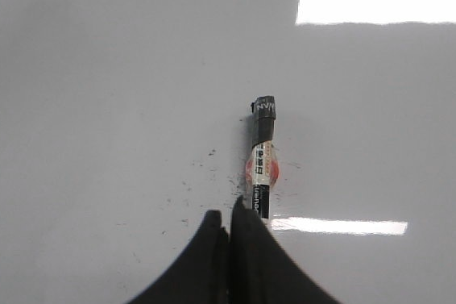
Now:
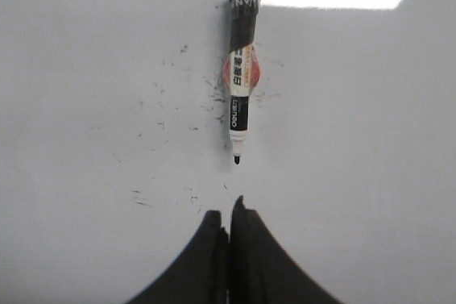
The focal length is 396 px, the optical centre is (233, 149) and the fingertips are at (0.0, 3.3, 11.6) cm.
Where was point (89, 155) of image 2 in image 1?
[111, 252]
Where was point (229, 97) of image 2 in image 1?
[251, 190]
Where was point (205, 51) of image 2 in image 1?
[230, 154]
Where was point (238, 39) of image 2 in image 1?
[259, 135]
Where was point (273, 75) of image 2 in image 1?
[291, 176]
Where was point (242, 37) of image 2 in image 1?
[262, 133]
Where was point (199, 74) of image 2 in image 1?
[224, 174]
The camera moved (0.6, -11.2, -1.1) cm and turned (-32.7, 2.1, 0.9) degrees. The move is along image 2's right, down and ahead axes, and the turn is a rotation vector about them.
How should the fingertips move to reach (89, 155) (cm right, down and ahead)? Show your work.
In image 1: (111, 252)
Lens distortion: small
With the camera's turn undone = (111, 252) rotated by (32.7, -2.1, -0.9) degrees = (92, 21)
Disparity in y = 21 − 155 = -134 px
Pixels from centre = 21 − 149 = -128 px
Depth = (focal length × move down − pixels from centre × move ahead) / disparity = (396 × (-11.2) − (-128) × (-1.1)) / (-134) = (-4435.2 − 140.8) / (-134) = -4576 / (-134) = 34.1 cm
Right of the camera = (x − centre x) × depth / focal length = (89 − 233) × 34.1 / 396 = -12.4 cm
Down from the camera = (y − centre y) × depth / focal length = (155 − 149) × 34.1 / 396 = 0.5 cm
Offset = (right, down, depth) − fingertips = (-12.4, 0.5, 34.1) − (0.0, 3.3, 11.6) = (-12.4, -2.8, 22.5) cm
Between the fingers? no
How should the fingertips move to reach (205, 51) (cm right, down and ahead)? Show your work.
In image 1: (230, 154)
Lens distortion: small
With the camera's turn undone = (230, 154) rotated by (32.7, -2.1, -0.9) degrees = (211, -98)
Disparity in y = -98 − 51 = -149 px
Pixels from centre = -98 − 149 = -247 px
Depth = (focal length × move down − pixels from centre × move ahead) / disparity = (396 × (-11.2) − (-247) × (-1.1)) / (-149) = (-4435.2 − 271.7) / (-149) = -4706.9 / (-149) = 31.6 cm
Right of the camera = (x − centre x) × depth / focal length = (205 − 233) × 31.6 / 396 = -2.2 cm
Down from the camera = (y − centre y) × depth / focal length = (51 − 149) × 31.6 / 396 = -7.8 cm
Offset = (right, down, depth) − fingertips = (-2.2, -7.8, 31.6) − (0.0, 3.3, 11.6) = (-2.2, -11.1, 20.0) cm
Between the fingers? no
